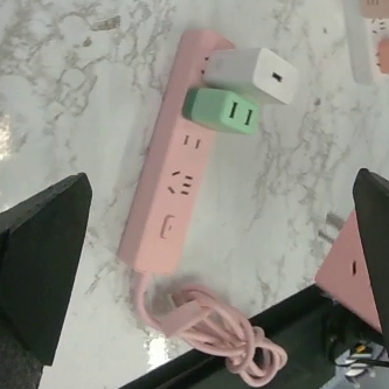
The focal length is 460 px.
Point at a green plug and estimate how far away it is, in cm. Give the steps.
Position in the image: (222, 110)
Opposite edges: (185, 106), (258, 115)
Apparent size = √((258 − 185)² + (115 − 106)²) = 74 px
Physical size ≈ 5.9 cm
Depth = focal length × physical size / apparent size = 460 × 5.9 / 74 = 36.7 cm
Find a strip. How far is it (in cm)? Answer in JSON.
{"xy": [179, 162], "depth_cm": 36.8}
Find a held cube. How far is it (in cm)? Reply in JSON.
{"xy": [350, 268], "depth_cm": 28.5}
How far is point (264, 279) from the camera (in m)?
0.502
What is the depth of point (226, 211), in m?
0.451
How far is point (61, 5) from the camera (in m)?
0.318
